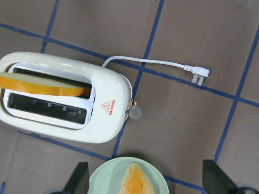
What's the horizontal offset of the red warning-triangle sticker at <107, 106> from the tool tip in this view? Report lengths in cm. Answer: left by 4.7 cm
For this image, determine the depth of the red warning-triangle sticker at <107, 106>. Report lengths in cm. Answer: 29.3 cm
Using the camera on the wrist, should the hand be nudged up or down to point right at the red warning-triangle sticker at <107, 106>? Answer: up
